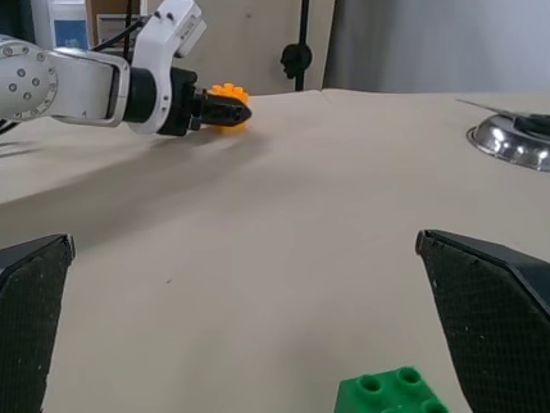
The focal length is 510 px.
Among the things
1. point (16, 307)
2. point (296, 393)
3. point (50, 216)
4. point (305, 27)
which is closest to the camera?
point (16, 307)

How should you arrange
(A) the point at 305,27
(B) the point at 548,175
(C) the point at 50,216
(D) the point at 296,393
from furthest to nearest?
1. (A) the point at 305,27
2. (B) the point at 548,175
3. (C) the point at 50,216
4. (D) the point at 296,393

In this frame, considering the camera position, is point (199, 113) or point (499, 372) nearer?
point (499, 372)

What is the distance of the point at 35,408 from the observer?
0.254 feet

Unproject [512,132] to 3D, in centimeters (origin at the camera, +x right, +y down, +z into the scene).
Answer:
(23.8, -7.5, 53.5)

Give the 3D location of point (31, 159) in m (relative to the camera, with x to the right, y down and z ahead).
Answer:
(-0.220, -0.043, 0.438)

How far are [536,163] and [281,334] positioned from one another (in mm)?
366

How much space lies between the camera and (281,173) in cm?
45.3

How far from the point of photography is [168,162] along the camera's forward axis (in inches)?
17.91

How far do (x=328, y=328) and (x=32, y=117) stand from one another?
0.264 meters

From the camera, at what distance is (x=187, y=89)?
453 mm

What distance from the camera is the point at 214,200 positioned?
395 mm

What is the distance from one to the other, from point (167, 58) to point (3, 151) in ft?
0.583

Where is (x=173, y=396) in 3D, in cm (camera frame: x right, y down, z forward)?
(-4.5, 8.5, 22.1)

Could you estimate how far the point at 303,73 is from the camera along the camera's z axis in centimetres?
120.5

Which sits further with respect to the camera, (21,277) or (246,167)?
(246,167)

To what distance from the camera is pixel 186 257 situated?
1.049 ft

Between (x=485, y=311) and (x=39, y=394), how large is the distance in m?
0.073

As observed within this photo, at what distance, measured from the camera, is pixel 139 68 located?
43.1 centimetres

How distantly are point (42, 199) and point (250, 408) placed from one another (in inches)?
9.76

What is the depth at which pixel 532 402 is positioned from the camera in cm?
7.2

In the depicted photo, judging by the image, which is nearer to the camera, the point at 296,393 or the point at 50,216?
the point at 296,393

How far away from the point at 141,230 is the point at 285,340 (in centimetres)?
13.9
